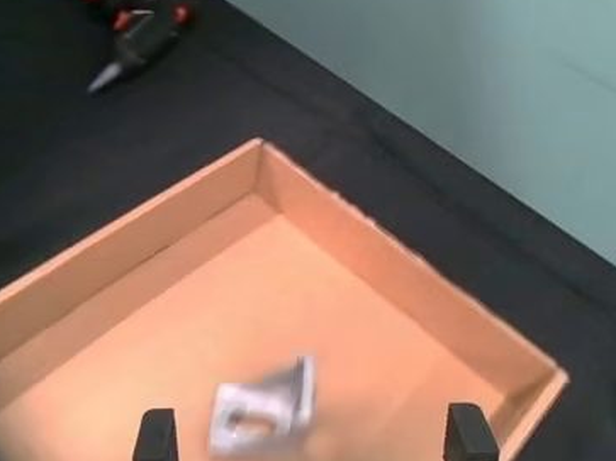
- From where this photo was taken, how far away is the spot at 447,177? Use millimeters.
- Maybe 442 mm.
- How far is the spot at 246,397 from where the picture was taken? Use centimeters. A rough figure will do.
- It's roughly 30 cm from the lens.
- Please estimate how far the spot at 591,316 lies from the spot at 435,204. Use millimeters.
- approx 109 mm
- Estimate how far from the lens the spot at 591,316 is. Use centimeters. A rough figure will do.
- I'd say 39 cm.
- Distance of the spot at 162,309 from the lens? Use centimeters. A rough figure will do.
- It's roughly 34 cm from the lens.
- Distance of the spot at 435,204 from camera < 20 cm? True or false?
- False.
